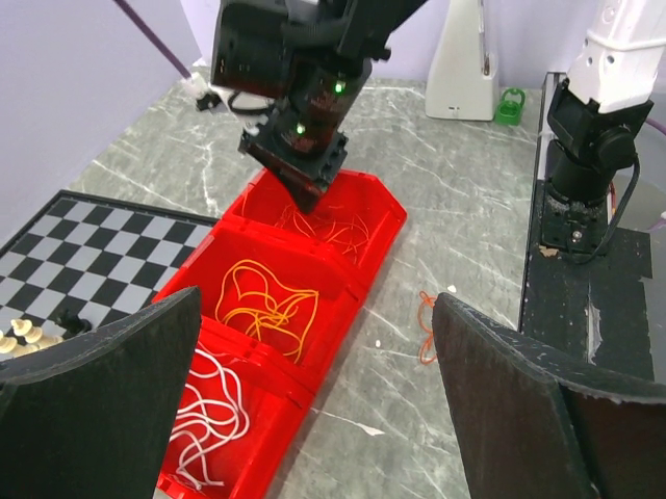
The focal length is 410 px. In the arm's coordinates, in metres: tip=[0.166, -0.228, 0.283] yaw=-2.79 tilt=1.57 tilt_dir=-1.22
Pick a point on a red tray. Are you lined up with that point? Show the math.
Red tray: at (276, 402)
Spot straight below the gripper: (367, 466)
Error right in the picture ≈ -0.083 m
Error up in the picture ≈ 0.054 m
Picture right, in the arm's axes = (cos(yaw), sin(yaw)) = (cos(-2.79), sin(-2.79)) = (-0.939, -0.344)
Picture up, in the arm's axes = (-sin(yaw), cos(yaw)) = (0.344, -0.939)
Move = error right × picture right + error up × picture up = -0.083 × (-0.939, -0.344) + 0.054 × (0.344, -0.939) = (0.097, -0.022) m
New position = tip + move = (0.166, -0.228) + (0.097, -0.022) = (0.263, -0.250) m
Distance to move = √(0.097² + (-0.022)²) = 0.099 m
Lined up (within 0.02 m)? 0.099 ≥ 0.02, so no
